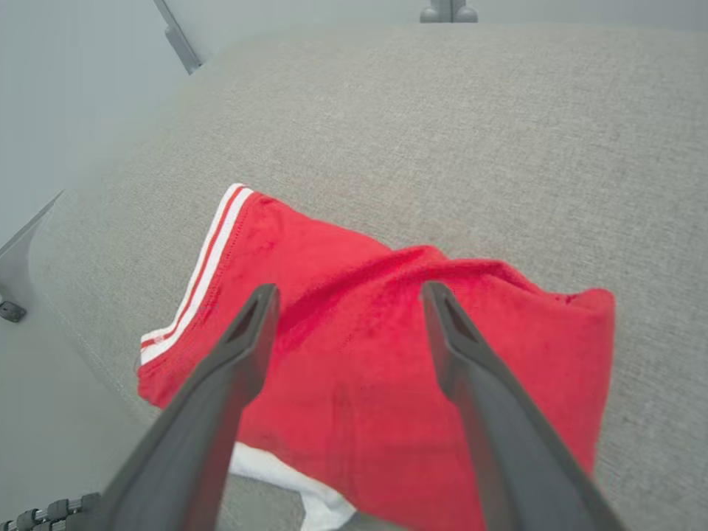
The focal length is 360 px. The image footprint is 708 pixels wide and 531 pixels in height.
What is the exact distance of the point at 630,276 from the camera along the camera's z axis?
167 mm

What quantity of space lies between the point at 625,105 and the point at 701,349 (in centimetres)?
15.6

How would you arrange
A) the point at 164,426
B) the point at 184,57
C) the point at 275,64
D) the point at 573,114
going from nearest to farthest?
1. the point at 164,426
2. the point at 573,114
3. the point at 275,64
4. the point at 184,57

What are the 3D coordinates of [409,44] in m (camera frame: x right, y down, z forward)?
(0.055, -0.219, 0.357)

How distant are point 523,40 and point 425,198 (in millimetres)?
194

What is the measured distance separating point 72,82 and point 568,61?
51.47 inches

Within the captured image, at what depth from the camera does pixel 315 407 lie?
15.8 cm

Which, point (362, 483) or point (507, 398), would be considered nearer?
point (507, 398)

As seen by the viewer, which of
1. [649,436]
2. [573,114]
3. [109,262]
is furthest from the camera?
[109,262]

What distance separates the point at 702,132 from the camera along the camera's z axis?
0.197 m

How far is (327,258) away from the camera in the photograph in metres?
0.173

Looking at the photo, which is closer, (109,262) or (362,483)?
(362,483)

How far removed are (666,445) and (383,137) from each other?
0.773 ft

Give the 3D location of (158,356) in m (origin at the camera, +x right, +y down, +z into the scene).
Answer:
(-0.108, 0.051, 0.195)

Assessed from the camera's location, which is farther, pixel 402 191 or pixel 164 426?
pixel 402 191

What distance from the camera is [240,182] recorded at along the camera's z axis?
30.8 cm

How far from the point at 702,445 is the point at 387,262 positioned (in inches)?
5.30

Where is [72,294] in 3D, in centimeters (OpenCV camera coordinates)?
(-28.0, 2.9, 34.3)

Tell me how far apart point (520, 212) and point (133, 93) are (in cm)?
134.7

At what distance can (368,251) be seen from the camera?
171 mm

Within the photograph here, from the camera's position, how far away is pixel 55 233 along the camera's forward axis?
0.418m

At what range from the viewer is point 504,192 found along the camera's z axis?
213 mm

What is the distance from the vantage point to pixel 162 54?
113.8 centimetres
